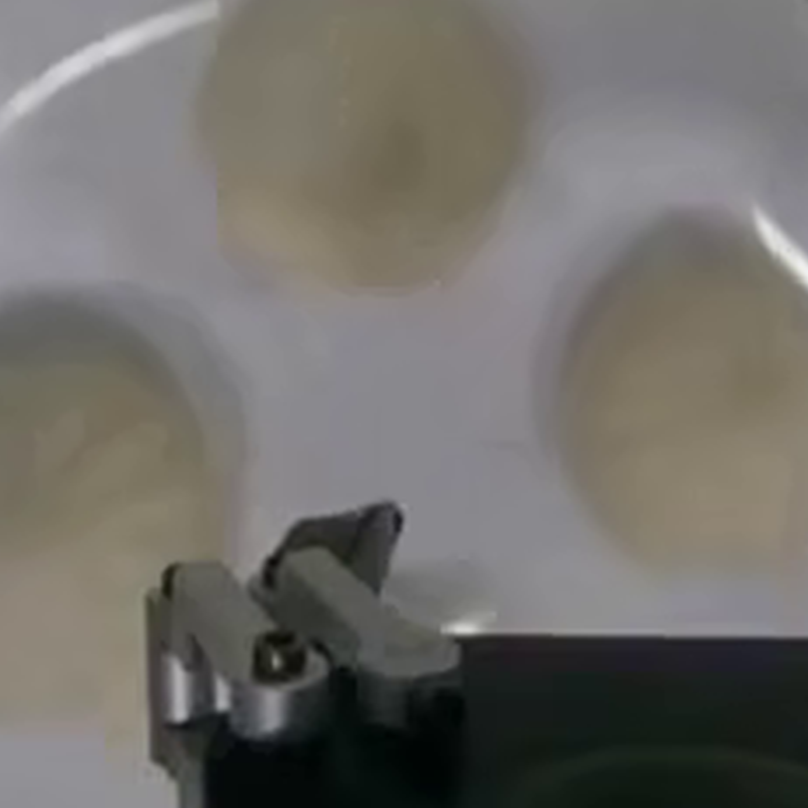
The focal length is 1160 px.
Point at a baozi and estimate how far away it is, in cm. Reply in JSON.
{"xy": [697, 393], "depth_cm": 33.5}
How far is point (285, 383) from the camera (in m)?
0.297
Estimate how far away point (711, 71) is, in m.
0.332
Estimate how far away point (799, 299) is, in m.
0.346
